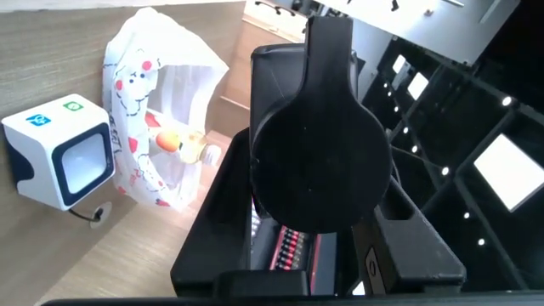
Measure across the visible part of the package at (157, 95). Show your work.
Actual size ≈ 30.4 cm
Endpoints: (132, 197), (175, 23)
Size in pixels = √((175 − 132)² + (197 − 23)²) = 179 px
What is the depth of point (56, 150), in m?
0.292
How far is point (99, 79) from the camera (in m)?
0.385
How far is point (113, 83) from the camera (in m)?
0.373
